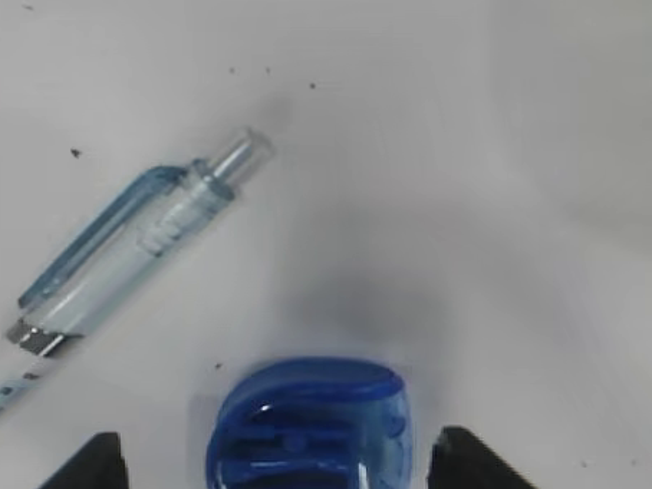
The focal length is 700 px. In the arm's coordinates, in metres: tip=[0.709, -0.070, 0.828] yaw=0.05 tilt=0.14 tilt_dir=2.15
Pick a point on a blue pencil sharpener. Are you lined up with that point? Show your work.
Blue pencil sharpener: pixel (309, 456)
Going straight down, the gripper lands at: (277, 410)
Gap right in the picture: about 0.005 m
Gap up in the picture: about -0.010 m
Picture right, in the arm's axes = (cos(yaw), sin(yaw)) = (cos(0.05), sin(0.05)) = (0.999, 0.050)
Picture up, in the arm's axes = (-sin(yaw), cos(yaw)) = (-0.050, 0.999)
Move = gap right * picture right + gap up * picture up = 0.005 * (0.999, 0.050) + (-0.010) * (-0.050, 0.999) = (0.005, -0.010) m
Target = tip + move = (0.709, -0.070) + (0.005, -0.010) = (0.714, -0.080) m
Distance to move = sqrt(0.005^2 + (-0.010)^2) = 0.011 m
Lined up (within 0.02 m)? 0.011 < 0.02, so yes
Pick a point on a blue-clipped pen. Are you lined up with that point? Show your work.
Blue-clipped pen: pixel (63, 316)
Going straight down, the gripper lands at: (277, 410)
Gap right in the picture: about -0.044 m
Gap up in the picture: about 0.015 m
Picture right, in the arm's axes = (cos(yaw), sin(yaw)) = (cos(0.05), sin(0.05)) = (0.999, 0.050)
Picture up, in the arm's axes = (-sin(yaw), cos(yaw)) = (-0.050, 0.999)
Move = gap right * picture right + gap up * picture up = -0.044 * (0.999, 0.050) + 0.015 * (-0.050, 0.999) = (-0.045, 0.013) m
Target = tip + move = (0.709, -0.070) + (-0.045, 0.013) = (0.664, -0.057) m
Distance to move = sqrt((-0.045)^2 + 0.013^2) = 0.047 m
Lined up (within 0.02 m)? 0.047 >= 0.02, so no
